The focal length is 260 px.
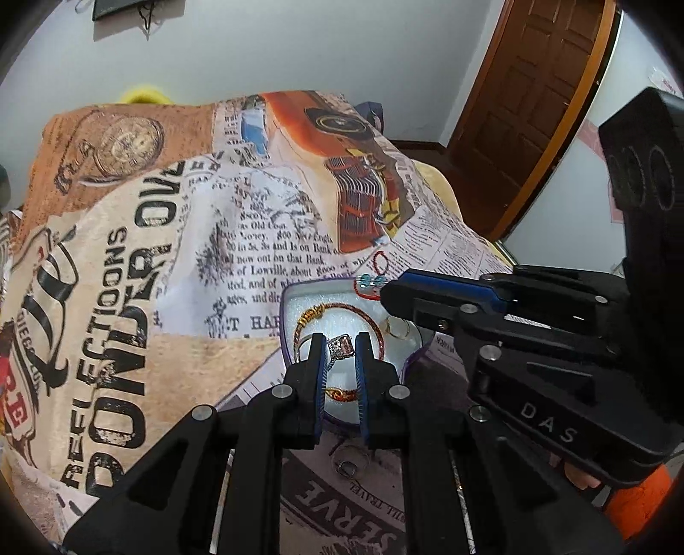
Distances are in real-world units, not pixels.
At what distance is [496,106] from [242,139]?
1.78 m

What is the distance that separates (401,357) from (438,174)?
0.42 m

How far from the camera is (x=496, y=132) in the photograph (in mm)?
1399

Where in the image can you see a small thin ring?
(399,329)

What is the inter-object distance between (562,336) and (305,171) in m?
0.27

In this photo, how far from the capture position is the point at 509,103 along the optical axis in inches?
47.58

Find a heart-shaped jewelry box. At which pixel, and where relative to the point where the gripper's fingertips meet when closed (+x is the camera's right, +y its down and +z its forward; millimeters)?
[290,299], offset (-32, -20, 30)

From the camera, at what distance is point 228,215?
197mm

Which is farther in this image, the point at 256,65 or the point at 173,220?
the point at 256,65

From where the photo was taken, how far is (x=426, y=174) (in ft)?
1.45

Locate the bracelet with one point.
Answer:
(372,280)

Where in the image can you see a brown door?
(534, 86)

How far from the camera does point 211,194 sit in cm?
19.0

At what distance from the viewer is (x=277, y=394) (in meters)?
0.07

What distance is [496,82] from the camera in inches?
47.42

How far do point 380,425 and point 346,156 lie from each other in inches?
16.55

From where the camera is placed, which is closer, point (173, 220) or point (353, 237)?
point (173, 220)

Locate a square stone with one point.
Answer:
(341, 345)

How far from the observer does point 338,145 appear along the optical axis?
0.44m

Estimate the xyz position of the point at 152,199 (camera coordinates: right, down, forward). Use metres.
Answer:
(-0.168, -0.067, 0.181)

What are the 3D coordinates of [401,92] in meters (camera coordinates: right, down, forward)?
(0.368, -1.155, 1.336)

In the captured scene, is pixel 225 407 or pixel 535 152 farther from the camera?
pixel 535 152

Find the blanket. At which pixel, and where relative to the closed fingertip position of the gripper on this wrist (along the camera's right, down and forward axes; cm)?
[171, 256], offset (-12.7, -4.9, 3.4)
